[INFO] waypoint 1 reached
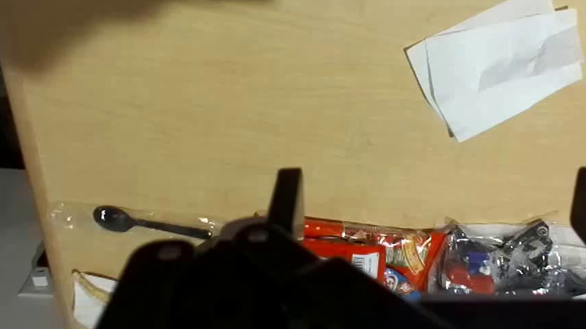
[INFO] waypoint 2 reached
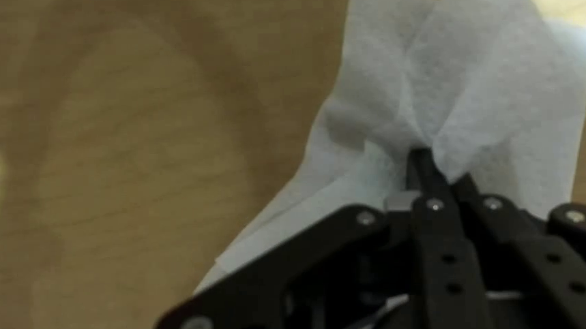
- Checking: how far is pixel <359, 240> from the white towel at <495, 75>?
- In the real scene, pixel <359, 240> and the white towel at <495, 75> are separated by 7.9 cm, point to point.
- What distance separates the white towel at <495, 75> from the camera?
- The scene depth at the white towel at <495, 75> is 15.4 cm.
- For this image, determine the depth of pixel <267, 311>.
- Pixel <267, 311> has a depth from the camera of 9.3 cm.
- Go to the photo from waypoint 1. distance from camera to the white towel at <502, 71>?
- Relative to the camera, the white towel at <502, 71> sits at a depth of 50.5 cm.
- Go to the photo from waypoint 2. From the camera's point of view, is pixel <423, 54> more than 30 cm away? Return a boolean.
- false
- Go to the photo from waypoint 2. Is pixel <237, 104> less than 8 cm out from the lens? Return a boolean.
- false
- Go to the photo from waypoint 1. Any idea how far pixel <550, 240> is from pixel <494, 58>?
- In the real scene, pixel <550, 240> and pixel <494, 58> are separated by 29.6 cm, point to point.
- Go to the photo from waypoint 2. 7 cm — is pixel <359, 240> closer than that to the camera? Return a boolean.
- false
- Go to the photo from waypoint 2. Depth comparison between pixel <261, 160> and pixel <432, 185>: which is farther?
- Of pixel <261, 160> and pixel <432, 185>, the one with the larger depth is pixel <261, 160>.
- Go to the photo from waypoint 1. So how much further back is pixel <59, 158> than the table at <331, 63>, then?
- Subtracting the depth of the table at <331, 63> from that of pixel <59, 158> gives 7.9 cm.
